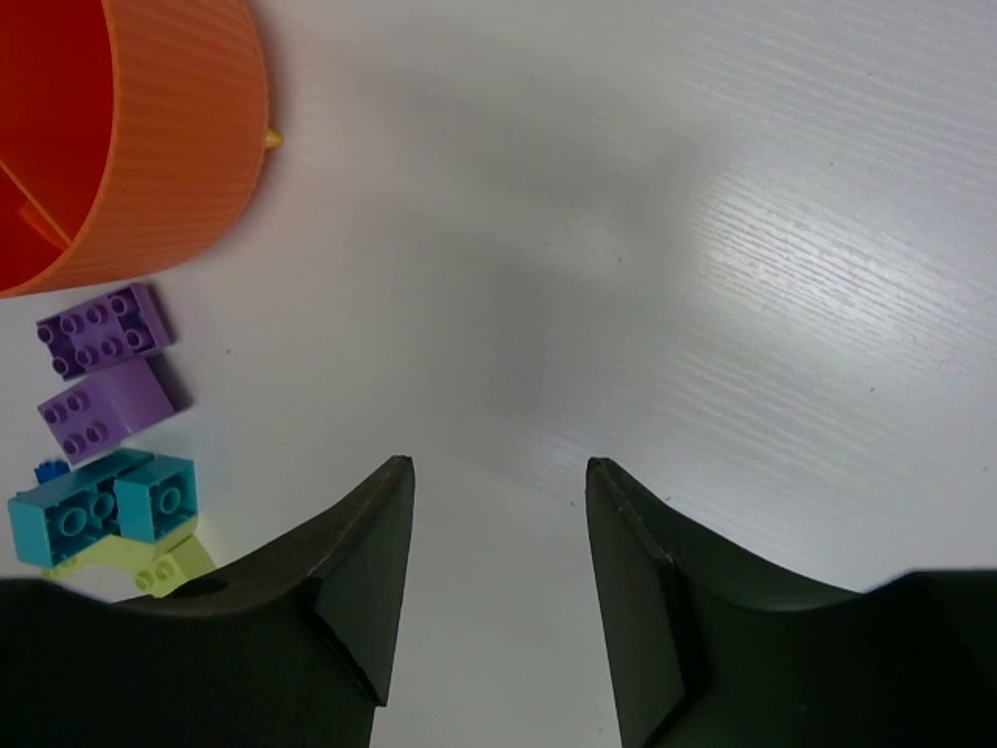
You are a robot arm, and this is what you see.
The horizontal offset in the image from the tool tip to the small blue brick near <158, 491> is 6.7 inches left.
In the gripper's forward direction, the gap from the tips to the small blue brick near <158, 491> measures 3.0 inches.
